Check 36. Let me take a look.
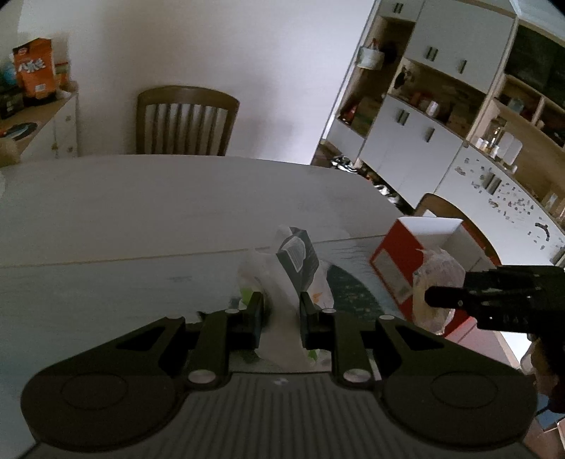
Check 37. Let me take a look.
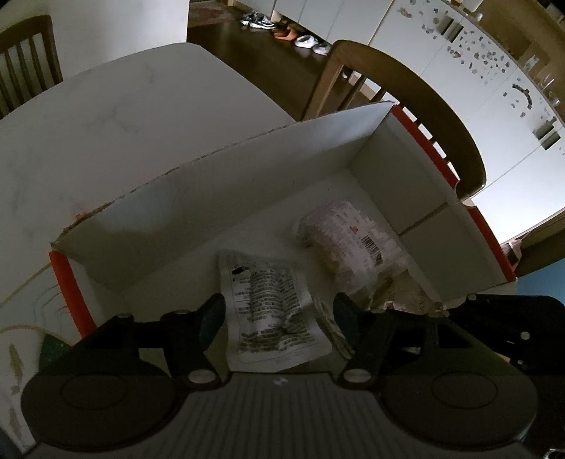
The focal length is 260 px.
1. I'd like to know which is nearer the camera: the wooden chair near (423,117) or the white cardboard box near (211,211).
The white cardboard box is closer to the camera.
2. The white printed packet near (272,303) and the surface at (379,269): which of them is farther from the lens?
I think the surface at (379,269).
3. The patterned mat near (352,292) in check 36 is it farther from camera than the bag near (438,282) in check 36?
yes
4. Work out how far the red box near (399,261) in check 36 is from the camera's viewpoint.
The depth is 16.4 in.
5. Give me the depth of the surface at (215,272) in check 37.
Roughly 8.5 in from the viewpoint.
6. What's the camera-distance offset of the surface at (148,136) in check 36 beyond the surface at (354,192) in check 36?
by 12.8 in
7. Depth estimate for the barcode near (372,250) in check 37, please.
The camera is 8.1 in from the barcode near (372,250) in check 37.
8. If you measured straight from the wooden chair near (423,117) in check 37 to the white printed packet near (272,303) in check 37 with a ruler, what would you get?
About 20.5 in.
